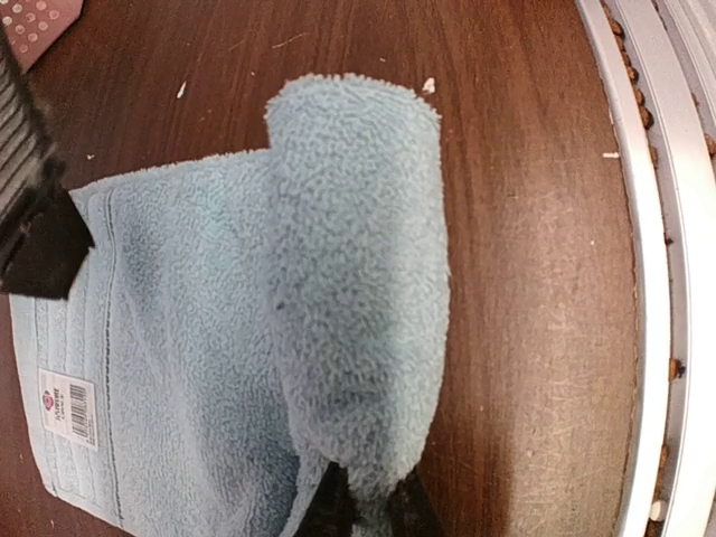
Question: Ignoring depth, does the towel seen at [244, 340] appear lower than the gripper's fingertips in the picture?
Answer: no

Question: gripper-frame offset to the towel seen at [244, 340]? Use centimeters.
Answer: left by 3.9, up by 2.4 and forward by 3.0

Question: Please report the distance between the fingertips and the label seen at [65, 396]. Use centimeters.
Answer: 14.5

